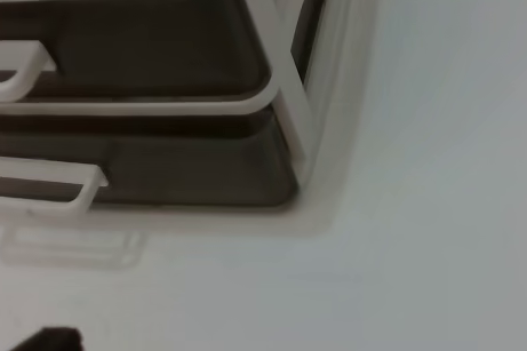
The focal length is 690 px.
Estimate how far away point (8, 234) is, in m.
0.494
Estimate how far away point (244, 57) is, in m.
0.354
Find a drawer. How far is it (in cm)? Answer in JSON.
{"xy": [175, 161], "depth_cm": 42.7}
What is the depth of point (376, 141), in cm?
47.9
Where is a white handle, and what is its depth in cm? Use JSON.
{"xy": [28, 56], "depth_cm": 35.2}
